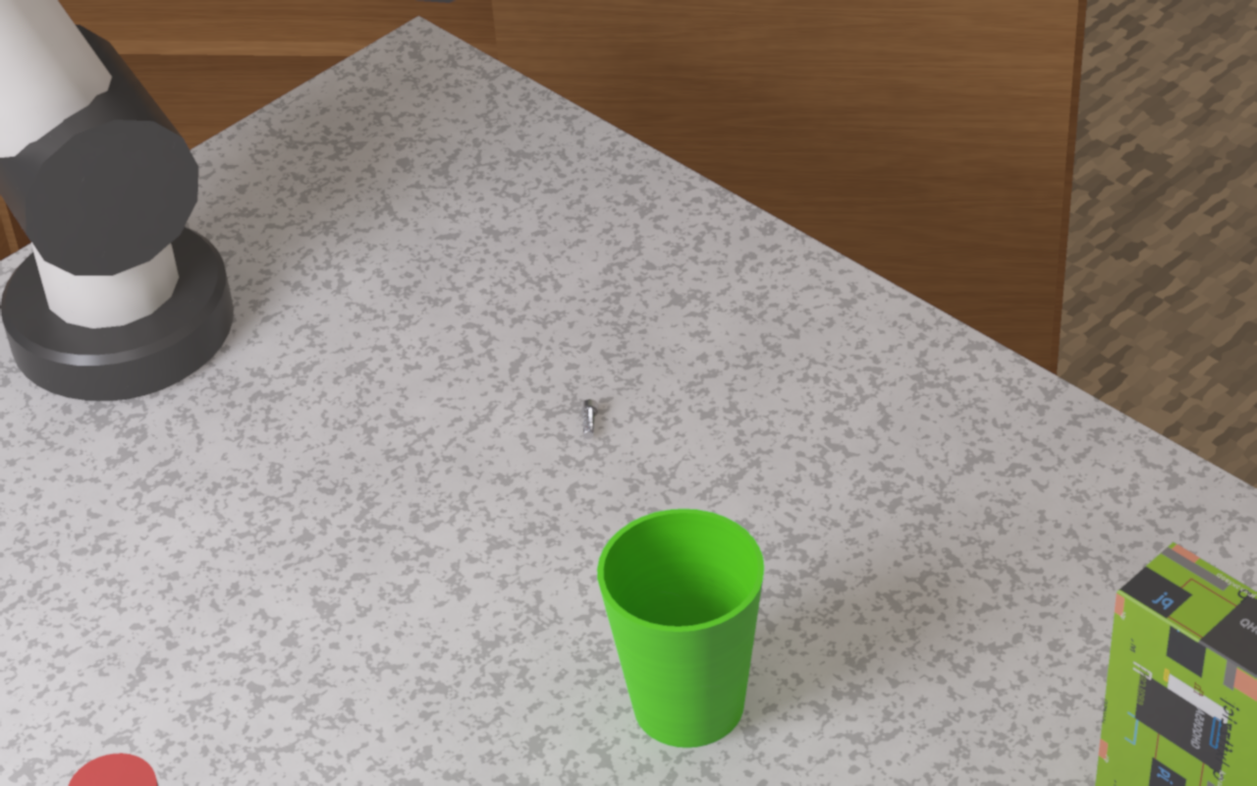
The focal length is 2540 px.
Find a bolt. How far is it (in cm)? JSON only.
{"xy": [588, 417], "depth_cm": 138.1}
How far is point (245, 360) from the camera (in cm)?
144.1
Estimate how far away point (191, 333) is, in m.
1.414
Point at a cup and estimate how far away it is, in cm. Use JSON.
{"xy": [682, 589], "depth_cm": 122.6}
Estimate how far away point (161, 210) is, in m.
1.363
